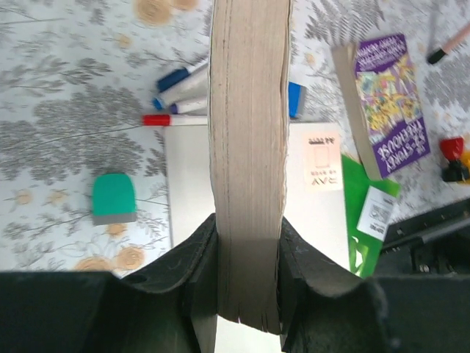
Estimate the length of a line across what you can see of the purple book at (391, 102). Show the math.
True size ≈ 19.4 cm
Edges: (375, 39), (407, 165)
Size in pixels = √((407 - 375)² + (165 - 39)²) = 130 px
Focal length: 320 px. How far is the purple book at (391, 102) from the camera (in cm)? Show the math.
Depth = focal length × true size / size in pixels = 320 × 19.4 / 130 = 47.8 cm
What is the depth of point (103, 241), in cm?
34.5
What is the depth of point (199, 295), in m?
0.073
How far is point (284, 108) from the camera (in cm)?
10.1
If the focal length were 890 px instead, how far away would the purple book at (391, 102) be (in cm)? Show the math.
Depth = focal length × true size / size in pixels = 890 × 19.4 / 130 = 132.8 cm
